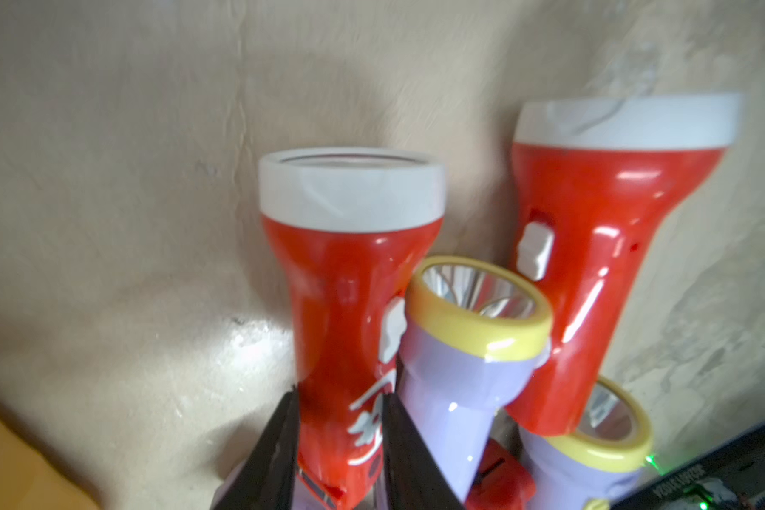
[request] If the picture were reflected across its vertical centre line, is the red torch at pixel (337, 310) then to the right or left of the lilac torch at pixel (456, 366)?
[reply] right
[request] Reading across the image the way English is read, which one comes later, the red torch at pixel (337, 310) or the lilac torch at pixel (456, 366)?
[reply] the lilac torch
